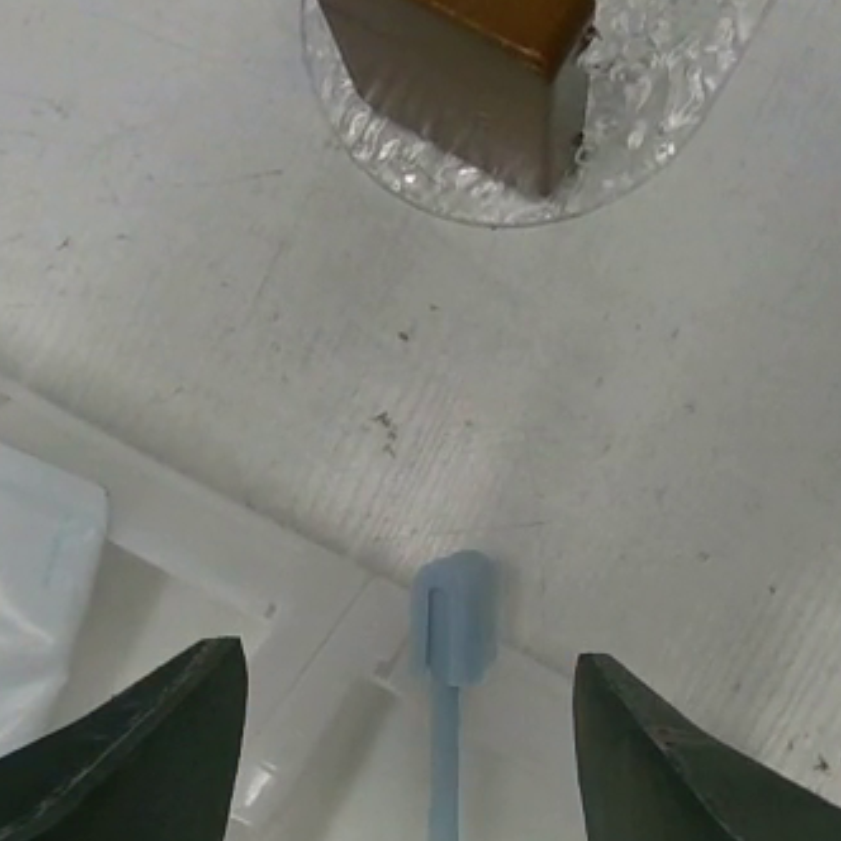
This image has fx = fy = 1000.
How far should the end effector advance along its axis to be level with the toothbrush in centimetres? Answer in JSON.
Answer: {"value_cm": 4.9}
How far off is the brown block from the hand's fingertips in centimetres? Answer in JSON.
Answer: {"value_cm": 12.5}
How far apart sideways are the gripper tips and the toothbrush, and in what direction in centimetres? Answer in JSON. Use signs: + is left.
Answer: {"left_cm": -0.7}
